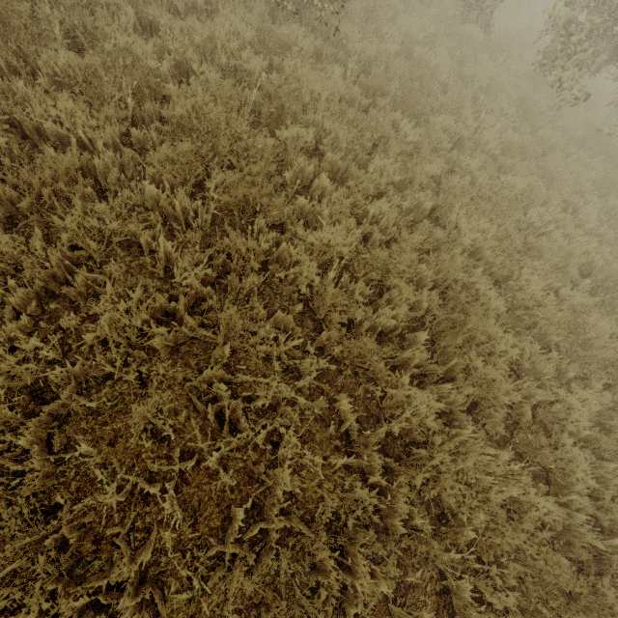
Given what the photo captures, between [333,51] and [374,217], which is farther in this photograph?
[333,51]

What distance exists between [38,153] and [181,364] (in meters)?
2.79

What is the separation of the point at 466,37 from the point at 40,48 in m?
9.27

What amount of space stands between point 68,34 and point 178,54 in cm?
129

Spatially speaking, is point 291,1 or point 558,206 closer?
point 291,1

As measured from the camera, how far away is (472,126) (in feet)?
19.8

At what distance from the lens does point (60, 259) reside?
2629mm

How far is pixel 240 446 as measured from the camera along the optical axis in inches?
107

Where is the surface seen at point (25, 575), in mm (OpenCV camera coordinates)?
(-1832, 1726, 1997)

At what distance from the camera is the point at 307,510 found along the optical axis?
2.66 meters

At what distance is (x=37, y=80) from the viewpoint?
357cm

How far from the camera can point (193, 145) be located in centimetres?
320

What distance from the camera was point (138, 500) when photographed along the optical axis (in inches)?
91.9

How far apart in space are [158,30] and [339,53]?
3.11 metres

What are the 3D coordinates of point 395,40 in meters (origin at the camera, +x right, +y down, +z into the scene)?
(1.81, -5.64, 6.48)

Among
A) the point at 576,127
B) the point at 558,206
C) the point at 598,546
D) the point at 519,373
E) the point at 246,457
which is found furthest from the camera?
the point at 576,127

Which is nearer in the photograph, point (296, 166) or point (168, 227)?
point (168, 227)

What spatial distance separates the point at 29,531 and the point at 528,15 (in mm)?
18428

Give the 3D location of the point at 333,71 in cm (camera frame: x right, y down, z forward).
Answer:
(42, -405, 528)

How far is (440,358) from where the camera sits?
3750mm

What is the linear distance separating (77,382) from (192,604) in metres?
1.86

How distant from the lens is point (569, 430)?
11.6 feet

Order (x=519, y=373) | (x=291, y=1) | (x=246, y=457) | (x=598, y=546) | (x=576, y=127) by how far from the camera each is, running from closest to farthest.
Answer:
(x=246, y=457) < (x=598, y=546) < (x=519, y=373) < (x=291, y=1) < (x=576, y=127)
